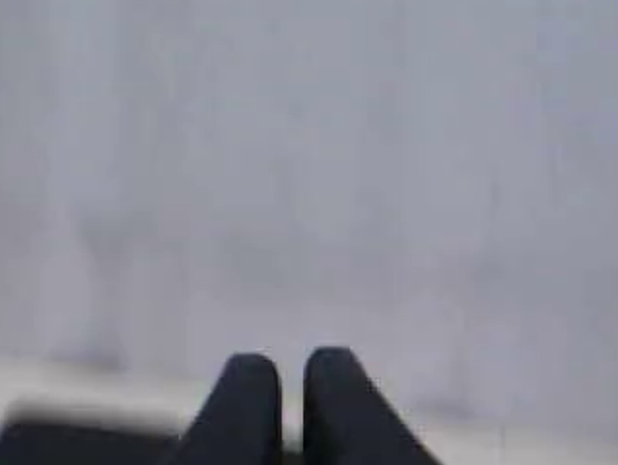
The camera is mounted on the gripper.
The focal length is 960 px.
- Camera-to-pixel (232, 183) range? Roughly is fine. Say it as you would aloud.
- Sixty-nine centimetres
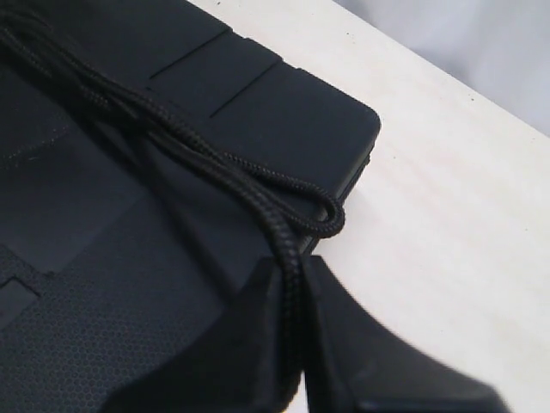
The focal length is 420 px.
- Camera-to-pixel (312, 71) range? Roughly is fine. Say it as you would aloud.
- Thirty-seven centimetres
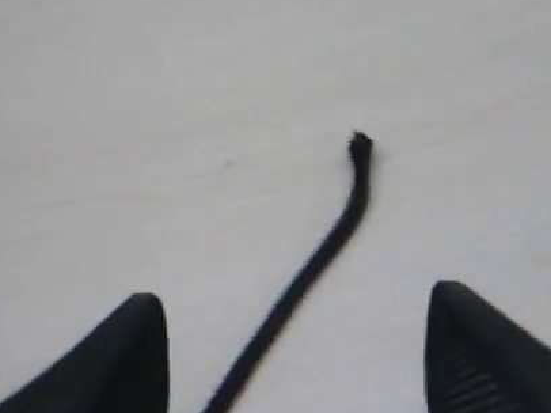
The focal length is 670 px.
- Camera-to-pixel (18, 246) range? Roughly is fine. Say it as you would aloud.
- Twenty-nine centimetres
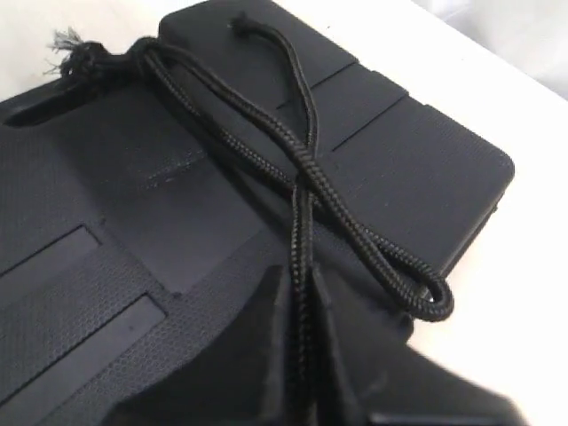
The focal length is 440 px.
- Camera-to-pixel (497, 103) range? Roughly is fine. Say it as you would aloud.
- Thirty-nine centimetres
